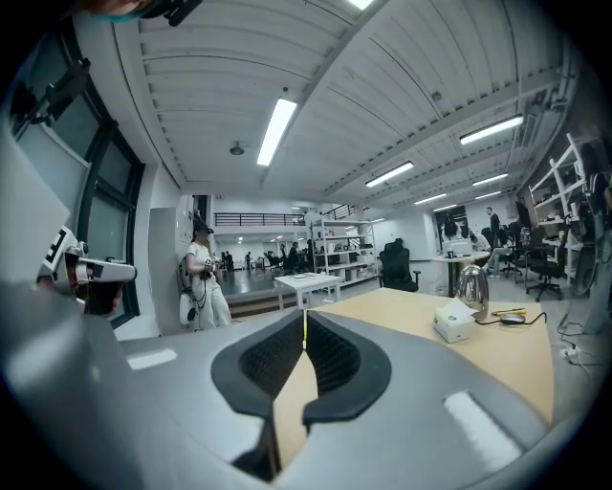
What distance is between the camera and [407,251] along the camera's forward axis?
216.4cm

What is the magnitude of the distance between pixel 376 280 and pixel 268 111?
15.527 feet

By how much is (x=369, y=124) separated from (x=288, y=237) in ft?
15.13

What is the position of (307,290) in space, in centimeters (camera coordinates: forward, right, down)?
(143.5, 0.0, 53.3)

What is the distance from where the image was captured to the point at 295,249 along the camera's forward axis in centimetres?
473.4

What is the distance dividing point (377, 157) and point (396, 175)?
1.20 meters

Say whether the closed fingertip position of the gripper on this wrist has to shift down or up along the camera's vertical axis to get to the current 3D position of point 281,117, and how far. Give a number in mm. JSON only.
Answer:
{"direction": "up", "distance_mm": 1325}

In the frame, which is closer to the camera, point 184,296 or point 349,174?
point 184,296

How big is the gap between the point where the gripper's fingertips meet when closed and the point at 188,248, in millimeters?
1955

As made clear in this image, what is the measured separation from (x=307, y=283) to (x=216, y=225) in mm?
4631

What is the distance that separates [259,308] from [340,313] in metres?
2.27

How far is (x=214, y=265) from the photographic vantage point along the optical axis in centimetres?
150.8

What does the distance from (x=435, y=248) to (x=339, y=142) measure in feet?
16.69

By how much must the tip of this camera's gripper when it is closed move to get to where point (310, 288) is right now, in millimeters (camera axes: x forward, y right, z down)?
(1343, 36, 464)

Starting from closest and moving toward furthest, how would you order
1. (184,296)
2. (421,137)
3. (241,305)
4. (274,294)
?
(184,296), (421,137), (241,305), (274,294)

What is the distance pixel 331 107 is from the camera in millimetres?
1470

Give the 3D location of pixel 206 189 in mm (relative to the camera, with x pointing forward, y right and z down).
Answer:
(2813, -2322, -1140)

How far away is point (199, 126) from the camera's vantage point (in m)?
1.39

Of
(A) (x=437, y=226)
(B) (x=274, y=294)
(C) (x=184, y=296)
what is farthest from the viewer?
(A) (x=437, y=226)

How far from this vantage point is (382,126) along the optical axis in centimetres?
175.8

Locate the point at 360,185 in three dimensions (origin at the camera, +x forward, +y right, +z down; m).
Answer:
(3.811, 1.486, -1.516)

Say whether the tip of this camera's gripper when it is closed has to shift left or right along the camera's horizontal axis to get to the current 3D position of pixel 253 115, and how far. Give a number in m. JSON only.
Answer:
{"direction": "left", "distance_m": 0.683}

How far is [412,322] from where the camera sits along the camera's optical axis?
1.588 feet

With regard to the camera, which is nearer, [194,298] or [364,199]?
[194,298]

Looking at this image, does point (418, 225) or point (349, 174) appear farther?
point (418, 225)

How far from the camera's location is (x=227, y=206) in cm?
474.4

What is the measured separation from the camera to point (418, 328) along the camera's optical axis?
425mm
